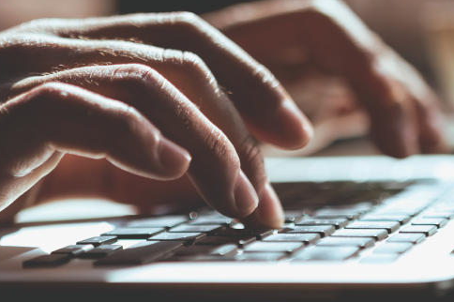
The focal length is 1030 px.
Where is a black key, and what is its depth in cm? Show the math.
Position in the image: (142, 253)
Endpoints: (94, 264), (183, 244)
Apparent span = sqrt((183 - 94)^2 + (264 - 244)^2) = 91 px
Physical span ≈ 2.9 cm
Depth = focal length * physical span / apparent span = 1030 * 2.9 / 91 = 32.8 cm
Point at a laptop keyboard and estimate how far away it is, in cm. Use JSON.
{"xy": [301, 232], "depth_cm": 34.3}
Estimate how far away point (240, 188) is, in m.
0.354
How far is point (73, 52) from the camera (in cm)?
38.7
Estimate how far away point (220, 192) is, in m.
0.352
